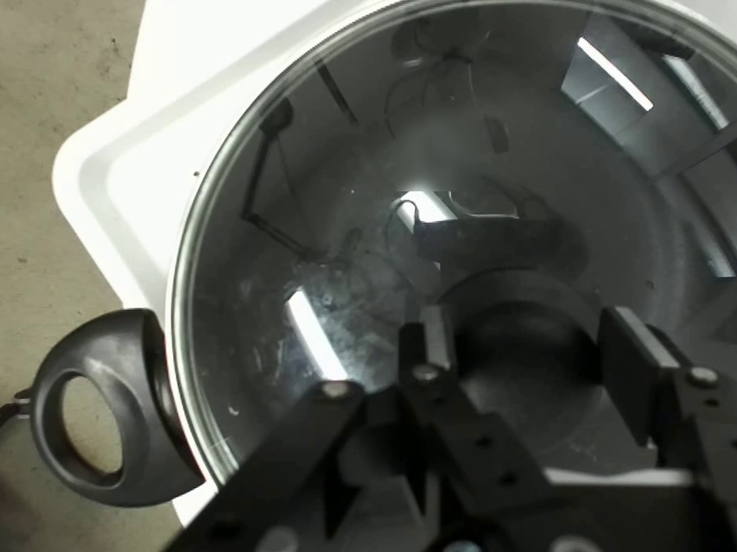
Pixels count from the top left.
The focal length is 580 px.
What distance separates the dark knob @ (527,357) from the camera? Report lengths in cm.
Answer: about 16.2 centimetres
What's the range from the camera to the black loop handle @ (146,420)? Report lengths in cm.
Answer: about 26.1 centimetres
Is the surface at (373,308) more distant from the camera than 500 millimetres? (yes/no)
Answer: no
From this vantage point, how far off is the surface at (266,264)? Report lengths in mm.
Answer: about 234 millimetres
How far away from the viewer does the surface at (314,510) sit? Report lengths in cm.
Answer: about 9.5 centimetres
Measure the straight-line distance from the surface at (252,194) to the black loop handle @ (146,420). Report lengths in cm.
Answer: about 11.1 centimetres
